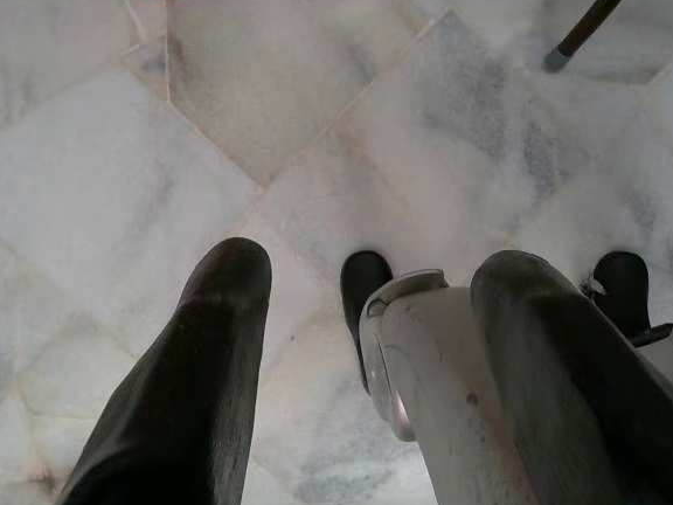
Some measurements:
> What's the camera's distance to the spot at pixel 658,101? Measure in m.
0.61
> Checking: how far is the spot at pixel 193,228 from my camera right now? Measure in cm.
63
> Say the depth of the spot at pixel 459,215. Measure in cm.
63
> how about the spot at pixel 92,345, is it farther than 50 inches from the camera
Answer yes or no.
No.
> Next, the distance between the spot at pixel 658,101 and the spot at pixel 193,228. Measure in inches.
25
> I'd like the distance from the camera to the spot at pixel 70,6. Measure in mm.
616
